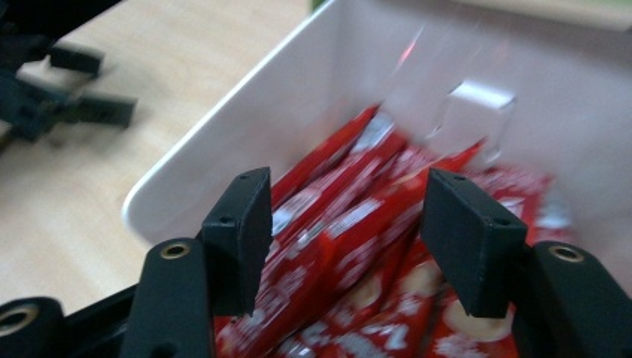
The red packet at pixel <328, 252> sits eleven centimetres from the camera.
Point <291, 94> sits thirteen centimetres from the camera.
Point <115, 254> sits twenty-one centimetres from the camera.
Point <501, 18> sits twelve centimetres from the camera.
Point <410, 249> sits twelve centimetres from the camera.
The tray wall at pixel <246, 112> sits eleven centimetres from the camera.
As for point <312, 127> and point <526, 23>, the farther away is point <312, 127>.
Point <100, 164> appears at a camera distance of twenty-five centimetres.
